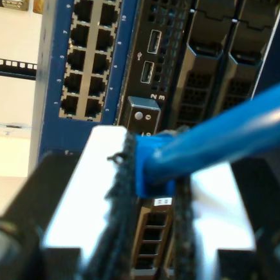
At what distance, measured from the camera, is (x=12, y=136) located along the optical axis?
3040mm

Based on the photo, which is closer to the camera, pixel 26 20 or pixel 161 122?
pixel 161 122

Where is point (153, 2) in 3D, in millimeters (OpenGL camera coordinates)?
(8, 76, -220)

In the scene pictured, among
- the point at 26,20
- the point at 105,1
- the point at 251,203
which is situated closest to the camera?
the point at 251,203

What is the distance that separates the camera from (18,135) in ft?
9.97

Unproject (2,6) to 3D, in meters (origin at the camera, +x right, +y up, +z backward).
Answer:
(-0.859, 0.835, -2.539)

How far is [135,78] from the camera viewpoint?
237 millimetres

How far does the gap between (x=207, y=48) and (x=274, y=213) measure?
0.586ft

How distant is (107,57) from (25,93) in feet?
9.33

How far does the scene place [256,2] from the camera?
0.750ft

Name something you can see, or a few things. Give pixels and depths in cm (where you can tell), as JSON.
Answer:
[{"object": "blue network switch", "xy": [87, 52], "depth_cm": 23.2}, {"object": "blue cable", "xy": [277, 111]}]

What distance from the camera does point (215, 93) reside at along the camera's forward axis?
0.818 feet

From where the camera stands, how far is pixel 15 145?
3.06 m

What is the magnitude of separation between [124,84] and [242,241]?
18.4 centimetres

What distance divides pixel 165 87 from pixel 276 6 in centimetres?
8.2

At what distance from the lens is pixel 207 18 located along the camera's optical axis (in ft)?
0.75

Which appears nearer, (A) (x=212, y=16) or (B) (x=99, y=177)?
(B) (x=99, y=177)

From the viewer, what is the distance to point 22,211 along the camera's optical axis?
0.07 m
